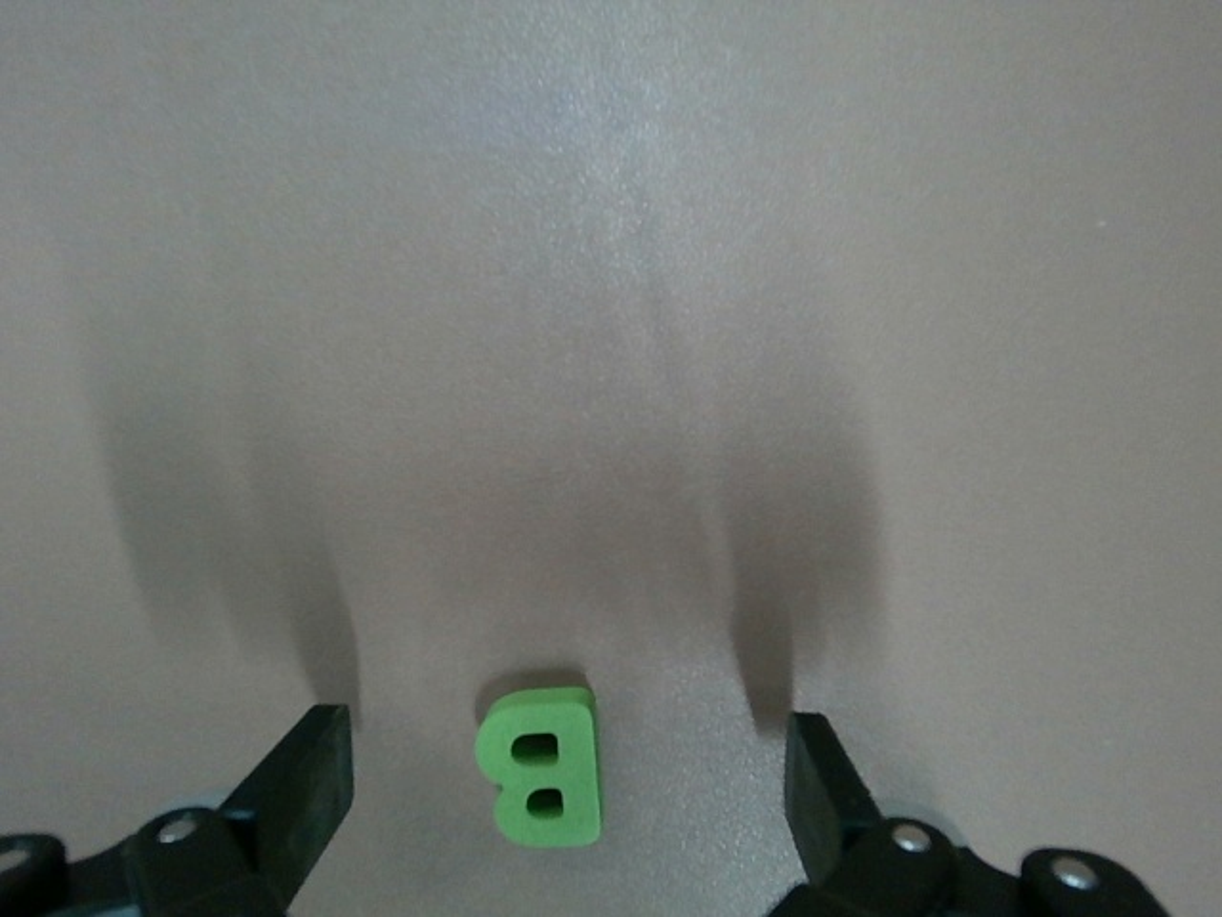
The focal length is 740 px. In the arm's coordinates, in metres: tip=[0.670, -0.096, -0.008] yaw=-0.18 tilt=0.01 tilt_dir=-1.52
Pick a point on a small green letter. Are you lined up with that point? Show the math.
Small green letter: at (537, 744)
Spot straight below the gripper: (570, 746)
Gap right in the image ≈ -0.007 m
Gap up in the image ≈ 0.004 m
Image right, in the arm's axes = (cos(yaw), sin(yaw)) = (cos(-0.18), sin(-0.18)) = (0.984, -0.179)
Image up, in the arm's axes = (-sin(yaw), cos(yaw)) = (0.179, 0.984)
Move = gap right × image right + gap up × image up = -0.007 × (0.984, -0.179) + 0.004 × (0.179, 0.984) = (-0.006, 0.005) m
New position = tip + move = (0.670, -0.096) + (-0.006, 0.005) = (0.664, -0.091) m
Length of the move = √((-0.006)² + 0.005²) = 0.008 m
Lined up (within 0.02 m)? 0.008 < 0.02, so yes
